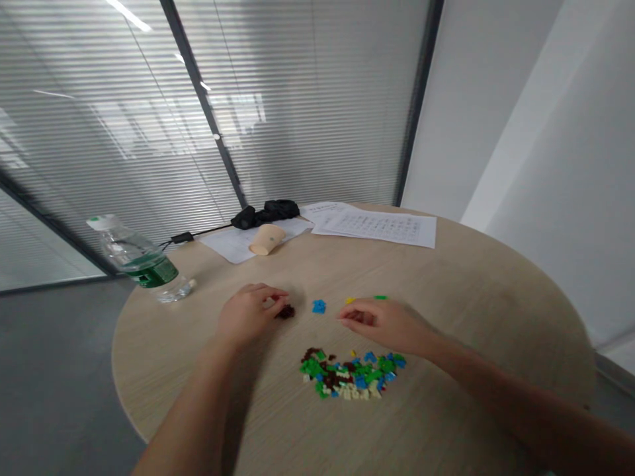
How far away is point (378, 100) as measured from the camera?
1.162 metres

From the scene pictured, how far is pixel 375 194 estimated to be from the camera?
4.850ft

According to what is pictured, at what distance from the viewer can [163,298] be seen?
0.399 m

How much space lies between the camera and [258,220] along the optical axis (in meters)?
0.678

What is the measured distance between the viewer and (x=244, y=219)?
64.5 cm

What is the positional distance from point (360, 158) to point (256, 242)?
1.281m

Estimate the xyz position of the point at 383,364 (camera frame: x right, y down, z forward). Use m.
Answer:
(0.084, 0.217, 0.276)

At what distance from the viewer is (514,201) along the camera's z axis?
3.039ft

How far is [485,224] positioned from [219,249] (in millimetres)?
1151

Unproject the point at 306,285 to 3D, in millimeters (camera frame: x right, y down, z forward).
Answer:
(-24, 126, 426)

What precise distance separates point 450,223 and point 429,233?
0.353 feet

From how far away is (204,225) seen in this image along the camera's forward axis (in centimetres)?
135.2

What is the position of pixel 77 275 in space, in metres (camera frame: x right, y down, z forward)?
(-1.614, 0.333, 1.376)

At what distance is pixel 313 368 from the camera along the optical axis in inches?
10.76

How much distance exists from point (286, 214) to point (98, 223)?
1.506ft

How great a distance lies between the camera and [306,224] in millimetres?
669

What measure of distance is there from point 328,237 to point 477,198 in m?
0.811

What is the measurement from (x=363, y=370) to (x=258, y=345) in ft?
0.498
